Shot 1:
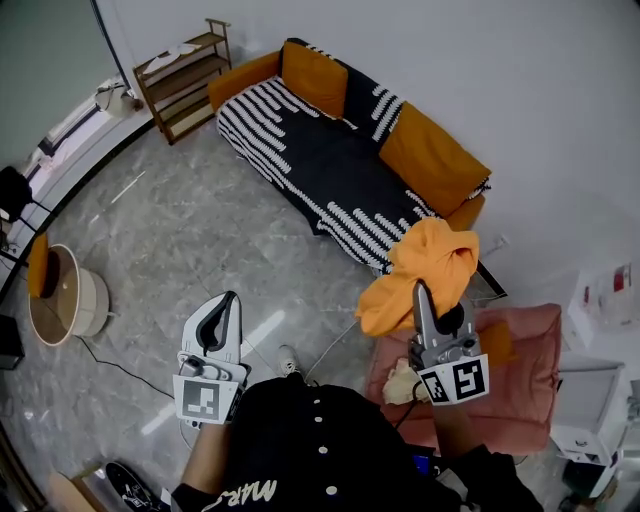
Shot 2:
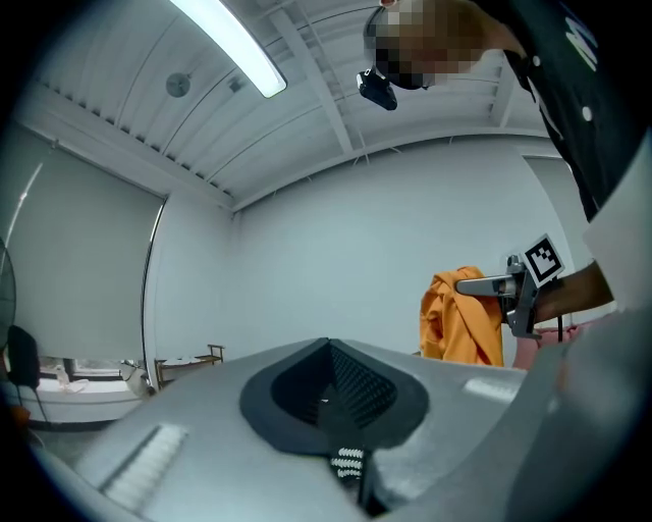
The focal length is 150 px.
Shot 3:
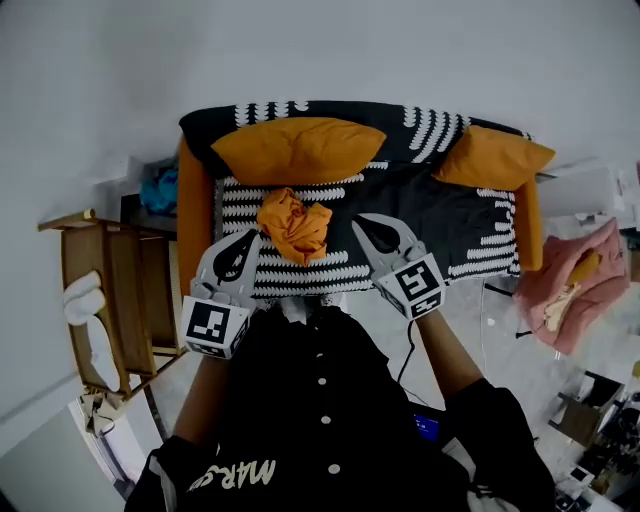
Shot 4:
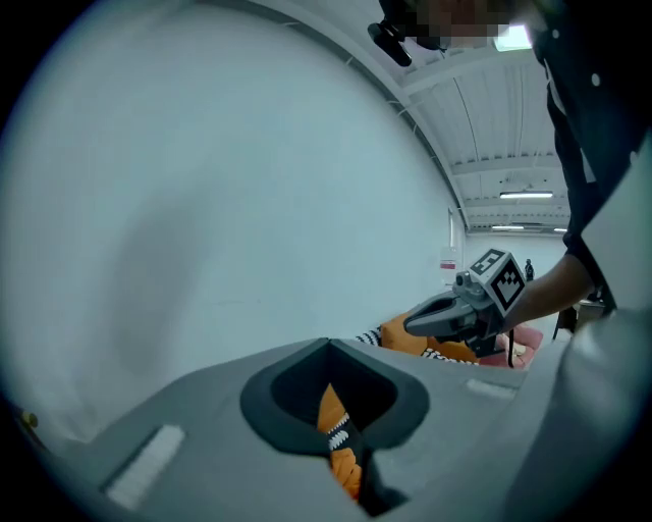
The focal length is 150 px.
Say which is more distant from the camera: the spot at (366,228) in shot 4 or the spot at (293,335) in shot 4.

the spot at (366,228) in shot 4

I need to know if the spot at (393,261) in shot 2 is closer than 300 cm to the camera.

yes

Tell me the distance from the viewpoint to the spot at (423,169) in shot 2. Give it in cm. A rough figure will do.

125 cm

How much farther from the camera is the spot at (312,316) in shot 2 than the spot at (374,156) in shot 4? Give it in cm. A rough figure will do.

49 cm

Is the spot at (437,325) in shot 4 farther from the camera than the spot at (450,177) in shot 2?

no

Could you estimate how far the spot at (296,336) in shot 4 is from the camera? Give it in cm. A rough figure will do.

60 cm

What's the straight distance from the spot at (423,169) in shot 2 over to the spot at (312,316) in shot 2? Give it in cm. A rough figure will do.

181 cm

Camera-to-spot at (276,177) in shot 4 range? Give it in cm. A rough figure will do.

53 cm

